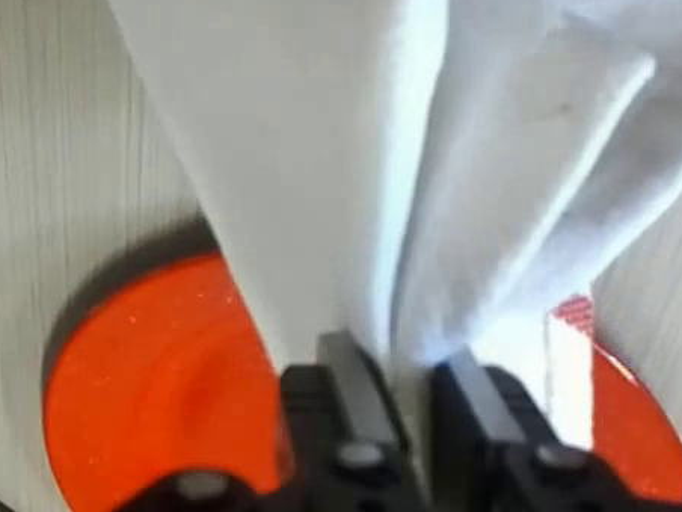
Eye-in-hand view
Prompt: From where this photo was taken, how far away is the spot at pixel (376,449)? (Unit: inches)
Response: 5.2 inches

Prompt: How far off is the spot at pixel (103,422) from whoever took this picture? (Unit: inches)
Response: 17.9 inches

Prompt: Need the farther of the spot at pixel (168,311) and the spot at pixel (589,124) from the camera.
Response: the spot at pixel (168,311)

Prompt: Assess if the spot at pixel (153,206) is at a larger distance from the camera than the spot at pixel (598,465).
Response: yes

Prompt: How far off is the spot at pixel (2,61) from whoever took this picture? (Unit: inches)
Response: 14.6 inches

